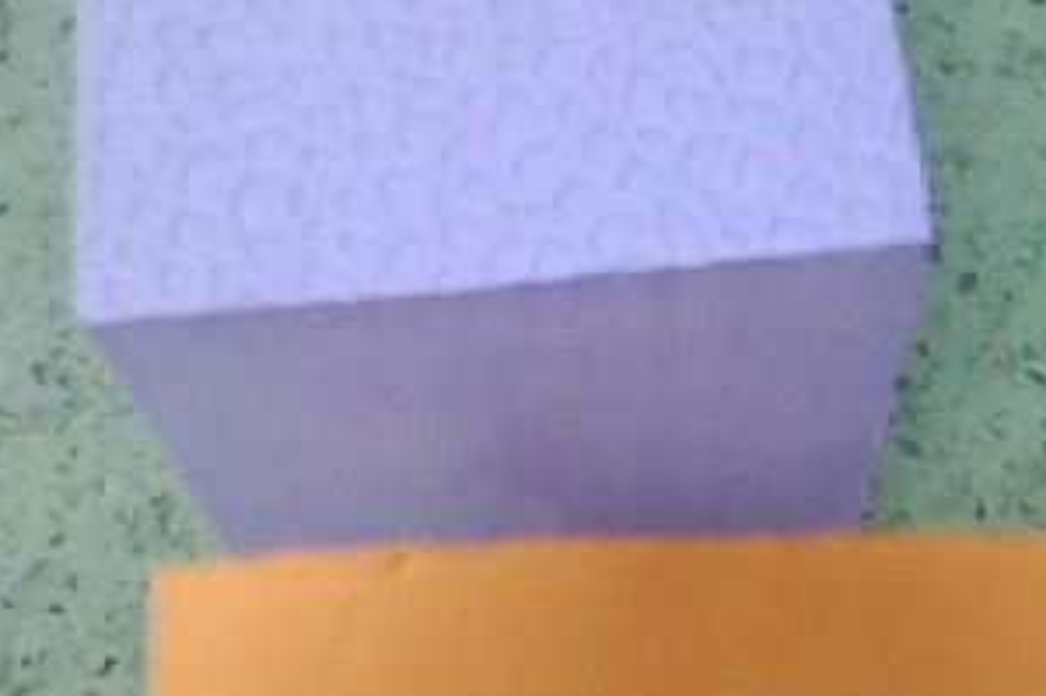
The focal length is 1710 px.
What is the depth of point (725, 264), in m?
0.119
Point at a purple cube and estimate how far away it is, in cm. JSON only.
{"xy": [502, 173], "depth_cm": 12.2}
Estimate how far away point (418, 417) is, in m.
0.135
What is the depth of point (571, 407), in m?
0.135
